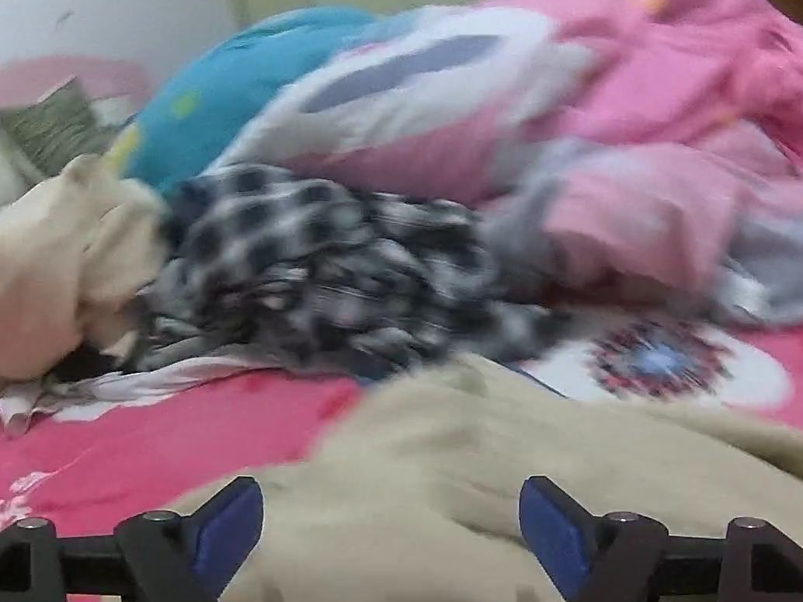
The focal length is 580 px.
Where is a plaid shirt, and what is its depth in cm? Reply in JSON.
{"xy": [318, 274], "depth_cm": 55.3}
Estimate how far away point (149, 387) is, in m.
0.604
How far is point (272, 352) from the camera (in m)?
0.627
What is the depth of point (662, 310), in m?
0.545
